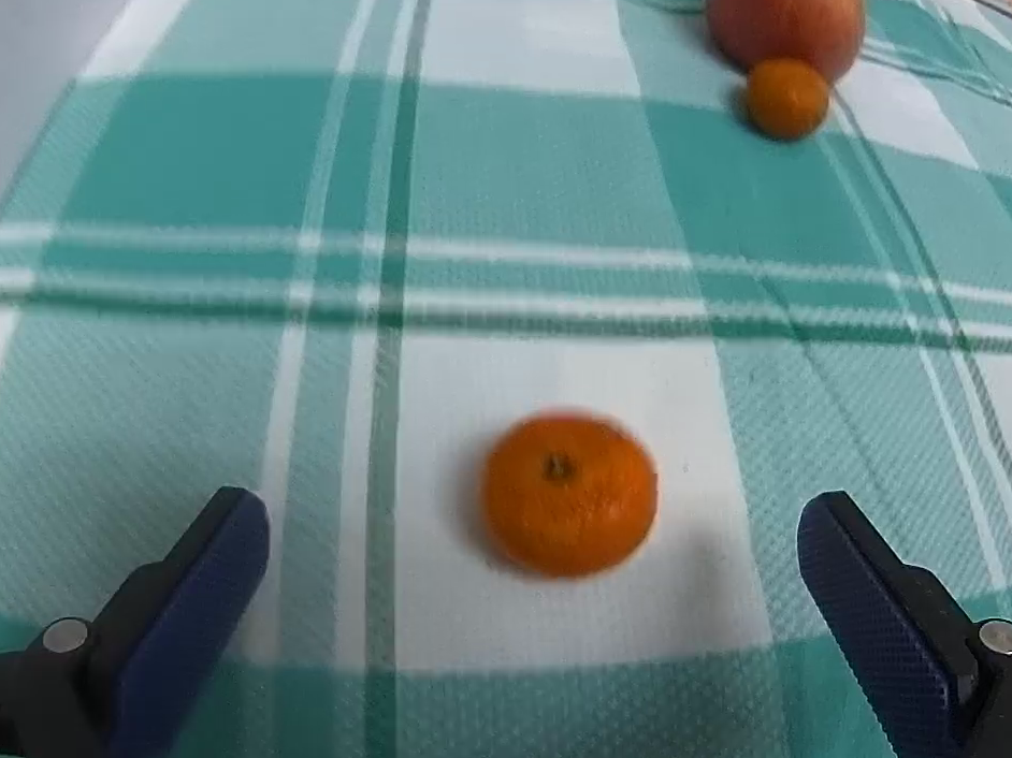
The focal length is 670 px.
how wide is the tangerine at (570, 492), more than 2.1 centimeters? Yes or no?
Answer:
Yes
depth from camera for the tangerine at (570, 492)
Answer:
112 millimeters
